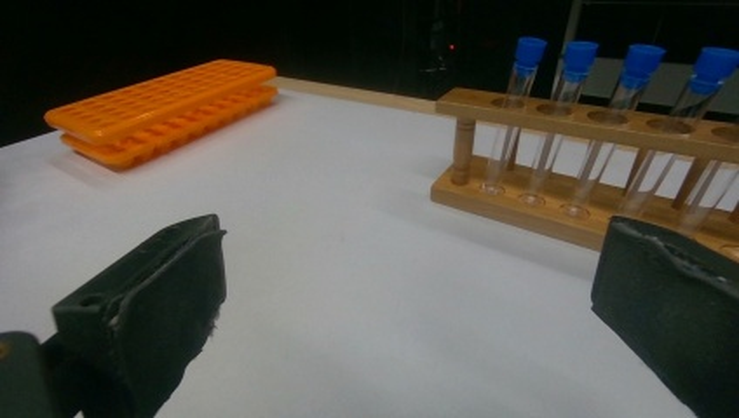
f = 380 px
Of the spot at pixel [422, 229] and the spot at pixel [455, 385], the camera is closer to the spot at pixel [455, 385].
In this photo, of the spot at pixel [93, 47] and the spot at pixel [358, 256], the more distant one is the spot at pixel [93, 47].
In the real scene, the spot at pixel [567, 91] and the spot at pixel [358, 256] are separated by 16.9 centimetres, point to point.
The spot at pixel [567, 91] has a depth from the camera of 22.7 centimetres.
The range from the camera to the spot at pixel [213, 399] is 18.8 centimetres.
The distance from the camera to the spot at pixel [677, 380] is 7.0 centimetres.
